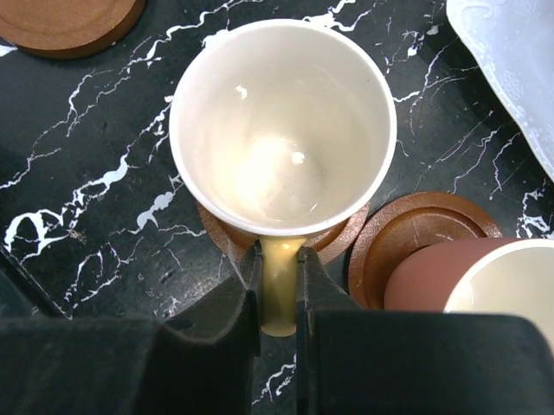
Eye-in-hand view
### how far away is the surface at (370, 163) from the camera in this shot
(Unit: millimetres) Just the number.
138

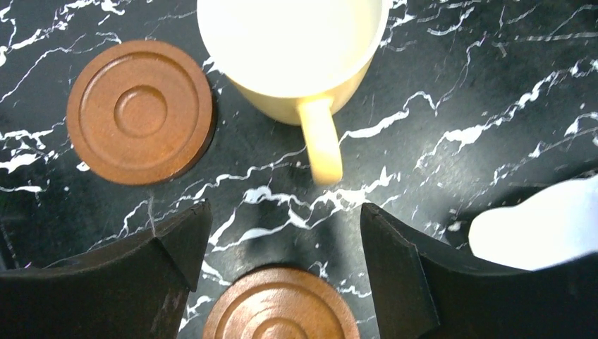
### how far away is the surface at (568, 198) from the camera in this shot
(Unit: millimetres) Just the number.
205

